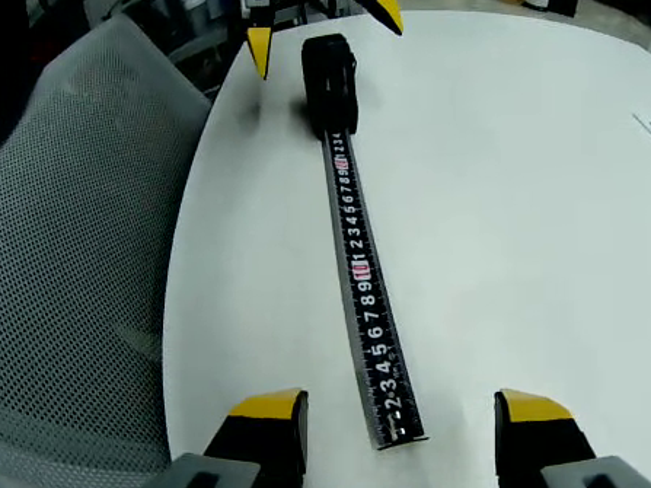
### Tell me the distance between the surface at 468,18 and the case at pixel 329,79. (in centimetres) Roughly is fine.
About 50 cm

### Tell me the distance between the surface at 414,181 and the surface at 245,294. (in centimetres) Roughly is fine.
About 15 cm

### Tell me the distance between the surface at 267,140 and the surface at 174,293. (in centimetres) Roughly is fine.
About 17 cm

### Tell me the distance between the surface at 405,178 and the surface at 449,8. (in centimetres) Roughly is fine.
About 349 cm

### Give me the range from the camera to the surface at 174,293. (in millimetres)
About 222 mm

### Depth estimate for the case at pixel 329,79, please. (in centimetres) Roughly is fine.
About 24 cm

